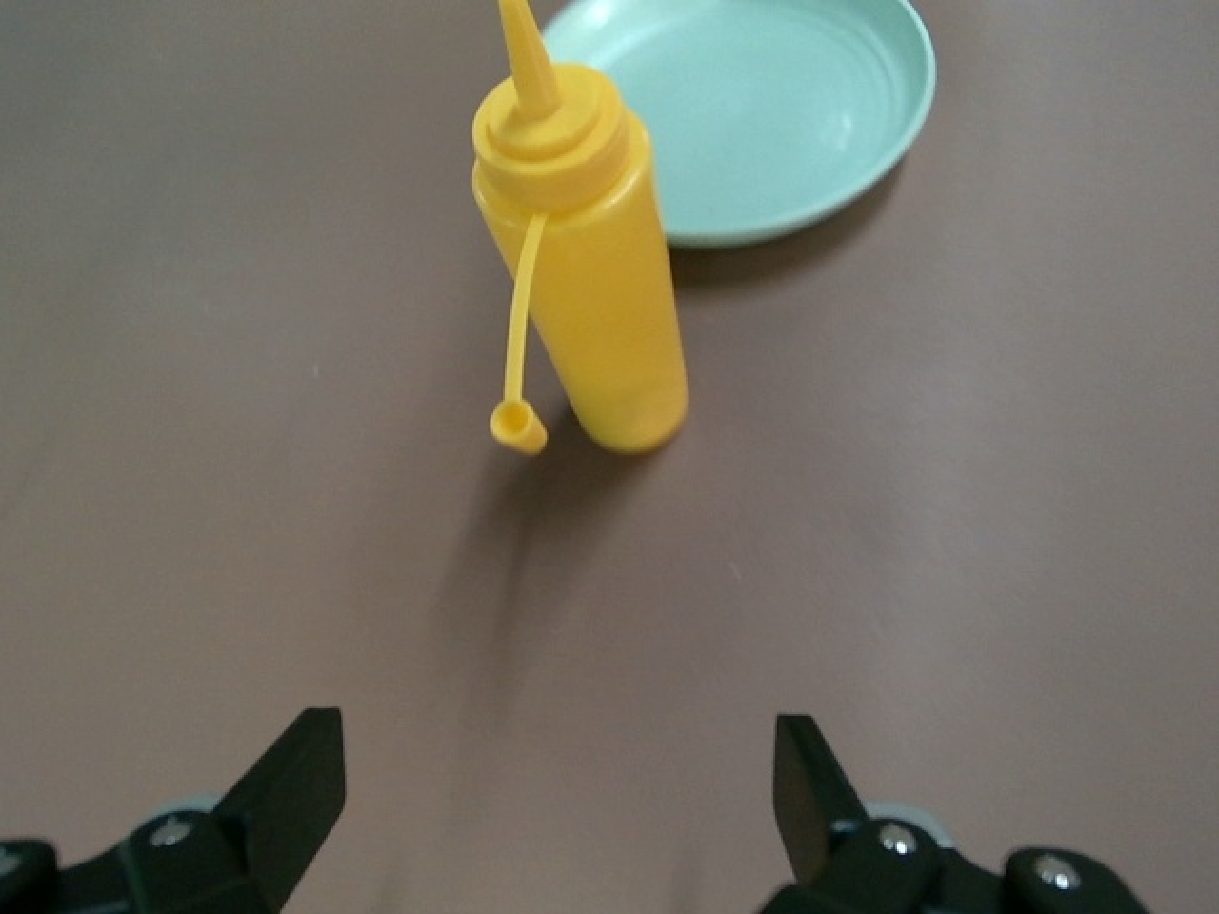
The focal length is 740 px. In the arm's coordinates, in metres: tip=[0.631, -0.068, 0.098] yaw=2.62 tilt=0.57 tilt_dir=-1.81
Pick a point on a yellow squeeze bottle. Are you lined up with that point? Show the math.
Yellow squeeze bottle: at (576, 284)
Spot straight below the gripper: (632, 750)
Offset right in the image ≈ 0.004 m
Offset up in the image ≈ 0.111 m
Image right, in the arm's axes = (cos(yaw), sin(yaw)) = (cos(2.62), sin(2.62)) = (-0.867, 0.498)
Image up, in the arm's axes = (-sin(yaw), cos(yaw)) = (-0.498, -0.867)
Move = offset right * image right + offset up * image up = 0.004 * (-0.867, 0.498) + 0.111 * (-0.498, -0.867) = (-0.059, -0.094) m
Target = tip + move = (0.631, -0.068) + (-0.059, -0.094) = (0.572, -0.162) m
Length of the move = sqrt((-0.059)^2 + (-0.094)^2) = 0.111 m
Lined up (within 0.02 m)? 0.111 >= 0.02, so no
